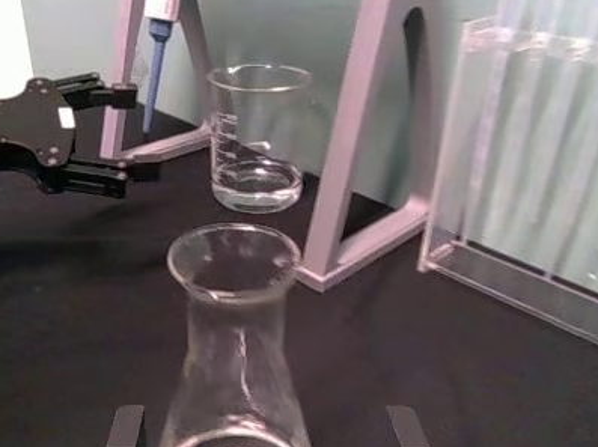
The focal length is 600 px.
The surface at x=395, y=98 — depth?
~53.5 centimetres
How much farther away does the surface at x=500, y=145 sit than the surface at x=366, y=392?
~12.2 centimetres
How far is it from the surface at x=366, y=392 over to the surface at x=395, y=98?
~28.0 centimetres
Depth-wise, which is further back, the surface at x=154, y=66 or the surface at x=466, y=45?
the surface at x=154, y=66
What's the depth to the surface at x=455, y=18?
~47.7 centimetres
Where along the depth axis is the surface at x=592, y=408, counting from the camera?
~35.7 centimetres
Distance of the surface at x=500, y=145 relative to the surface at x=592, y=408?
~20.7 centimetres
